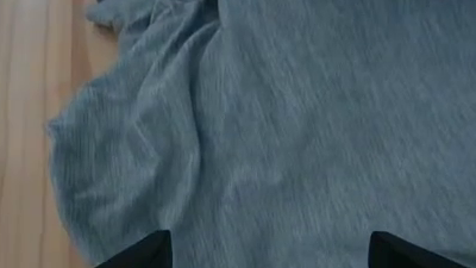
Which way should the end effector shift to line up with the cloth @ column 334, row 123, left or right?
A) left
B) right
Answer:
B) right
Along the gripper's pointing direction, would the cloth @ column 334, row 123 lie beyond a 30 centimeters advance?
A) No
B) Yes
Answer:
A) No
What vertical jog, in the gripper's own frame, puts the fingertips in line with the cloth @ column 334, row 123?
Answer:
Up by 0.8 centimeters
